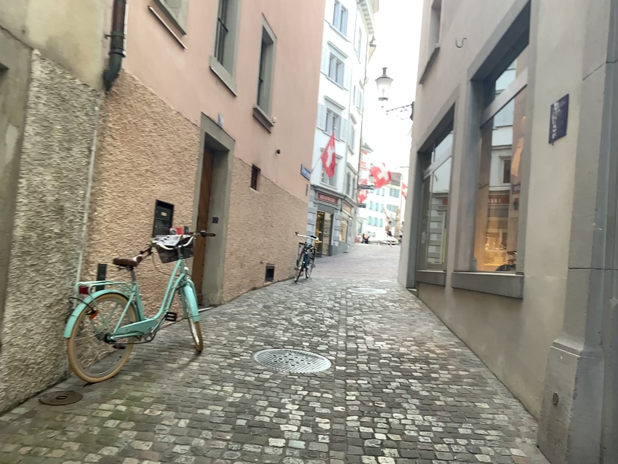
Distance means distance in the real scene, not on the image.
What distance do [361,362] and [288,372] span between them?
785mm

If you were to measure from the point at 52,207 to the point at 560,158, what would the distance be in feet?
11.1

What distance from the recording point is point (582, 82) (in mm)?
3375

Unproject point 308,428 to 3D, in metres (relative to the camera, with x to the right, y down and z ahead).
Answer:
(0.00, 1.20, 3.31)

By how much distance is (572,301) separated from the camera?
3.17 metres

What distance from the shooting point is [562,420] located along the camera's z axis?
299 cm

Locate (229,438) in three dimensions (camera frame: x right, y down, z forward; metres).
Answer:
(-0.45, 1.18, 3.07)

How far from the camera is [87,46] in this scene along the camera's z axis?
386 centimetres

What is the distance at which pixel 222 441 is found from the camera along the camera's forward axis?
9.94ft

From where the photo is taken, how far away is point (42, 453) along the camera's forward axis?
271 cm

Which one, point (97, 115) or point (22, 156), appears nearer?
point (22, 156)

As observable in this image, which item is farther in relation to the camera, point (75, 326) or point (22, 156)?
point (75, 326)

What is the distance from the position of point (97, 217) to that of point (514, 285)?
336cm

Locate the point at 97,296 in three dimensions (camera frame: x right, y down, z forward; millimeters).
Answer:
(-1521, 462, 3870)

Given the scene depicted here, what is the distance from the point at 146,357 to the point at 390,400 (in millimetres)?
2052

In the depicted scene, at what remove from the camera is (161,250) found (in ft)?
15.4

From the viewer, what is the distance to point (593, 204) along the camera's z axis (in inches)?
120

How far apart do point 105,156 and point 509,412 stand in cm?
352

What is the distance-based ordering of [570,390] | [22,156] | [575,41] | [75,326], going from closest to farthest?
[570,390] → [22,156] → [575,41] → [75,326]

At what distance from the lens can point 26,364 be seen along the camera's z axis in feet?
11.2

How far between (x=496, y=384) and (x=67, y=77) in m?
3.90

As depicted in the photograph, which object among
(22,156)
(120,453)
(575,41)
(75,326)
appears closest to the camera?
(120,453)
